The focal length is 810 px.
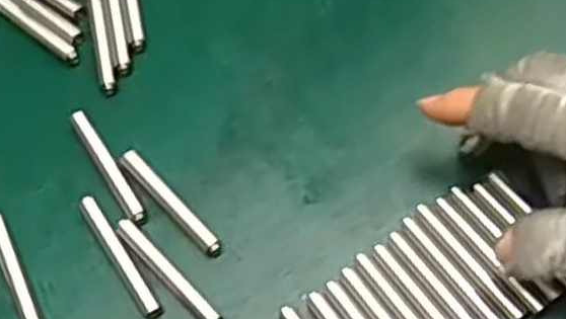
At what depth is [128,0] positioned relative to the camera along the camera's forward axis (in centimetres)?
38.2

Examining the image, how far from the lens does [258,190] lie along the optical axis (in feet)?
1.102

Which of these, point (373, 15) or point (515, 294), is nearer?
point (515, 294)

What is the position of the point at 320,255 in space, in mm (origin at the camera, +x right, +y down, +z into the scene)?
(15, 38, 321)

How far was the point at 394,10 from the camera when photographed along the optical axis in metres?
0.372

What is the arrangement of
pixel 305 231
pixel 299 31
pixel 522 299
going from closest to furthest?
pixel 522 299, pixel 305 231, pixel 299 31

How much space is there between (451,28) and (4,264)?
0.217 m

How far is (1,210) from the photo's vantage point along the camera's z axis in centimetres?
34.2

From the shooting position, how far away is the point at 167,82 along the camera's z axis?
363 millimetres

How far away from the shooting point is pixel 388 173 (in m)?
0.332

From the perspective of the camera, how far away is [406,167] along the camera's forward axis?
0.332 metres

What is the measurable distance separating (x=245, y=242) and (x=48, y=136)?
0.100 meters

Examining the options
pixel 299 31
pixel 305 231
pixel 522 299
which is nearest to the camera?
pixel 522 299

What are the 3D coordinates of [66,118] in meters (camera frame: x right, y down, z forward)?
(-0.093, -0.017, 0.358)

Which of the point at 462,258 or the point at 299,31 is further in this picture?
the point at 299,31

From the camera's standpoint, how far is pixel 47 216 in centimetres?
33.9

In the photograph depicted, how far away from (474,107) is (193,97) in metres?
0.127

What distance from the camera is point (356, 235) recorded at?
322mm

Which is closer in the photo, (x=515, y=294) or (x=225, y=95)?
(x=515, y=294)

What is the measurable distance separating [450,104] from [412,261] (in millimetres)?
62

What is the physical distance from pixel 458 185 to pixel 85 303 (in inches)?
6.10

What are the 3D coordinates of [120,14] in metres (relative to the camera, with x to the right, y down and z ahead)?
(-0.073, -0.065, 0.378)
